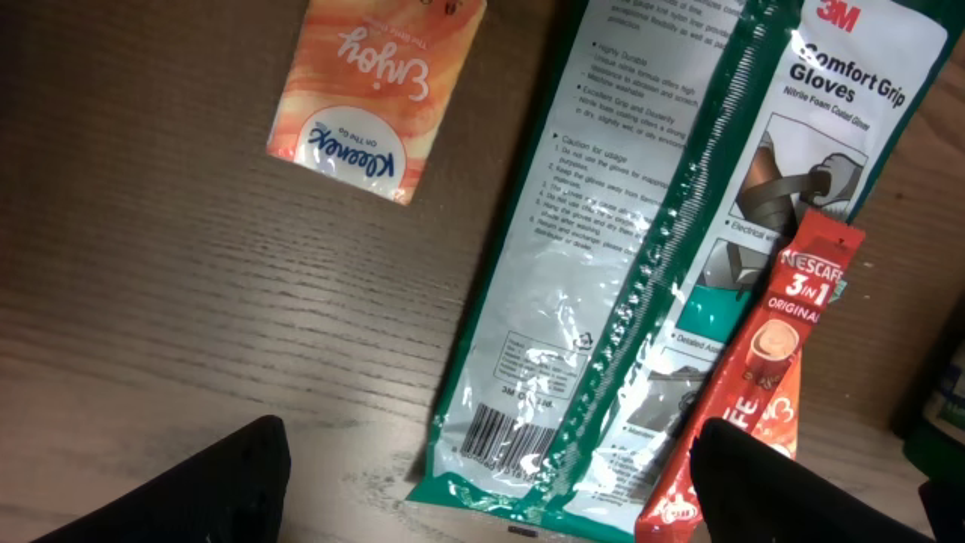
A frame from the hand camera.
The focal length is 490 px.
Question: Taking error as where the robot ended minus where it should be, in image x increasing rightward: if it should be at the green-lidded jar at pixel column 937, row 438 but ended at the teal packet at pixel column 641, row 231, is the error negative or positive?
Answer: Negative

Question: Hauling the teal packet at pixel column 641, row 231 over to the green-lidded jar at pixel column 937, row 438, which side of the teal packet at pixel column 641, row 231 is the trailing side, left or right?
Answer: Left

